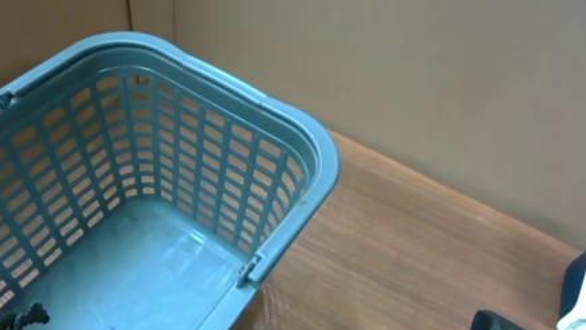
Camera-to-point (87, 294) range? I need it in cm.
roughly 52.1 centimeters

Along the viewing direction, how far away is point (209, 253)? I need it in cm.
roughly 59.3 centimeters

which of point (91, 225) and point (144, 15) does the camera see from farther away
point (144, 15)

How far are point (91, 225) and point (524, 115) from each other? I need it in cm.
roughly 63.2 centimeters

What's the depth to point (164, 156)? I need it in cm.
roughly 56.5 centimeters

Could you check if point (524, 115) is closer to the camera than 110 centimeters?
yes

